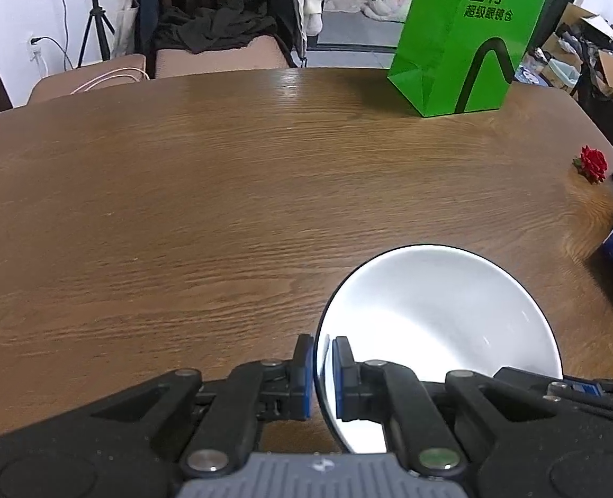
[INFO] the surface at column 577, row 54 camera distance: 69 inches
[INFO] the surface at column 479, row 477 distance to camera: 2 inches
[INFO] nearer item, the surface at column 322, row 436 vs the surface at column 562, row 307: The surface at column 322, row 436
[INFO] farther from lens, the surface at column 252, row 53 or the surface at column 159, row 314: The surface at column 252, row 53
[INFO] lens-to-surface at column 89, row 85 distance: 36 inches
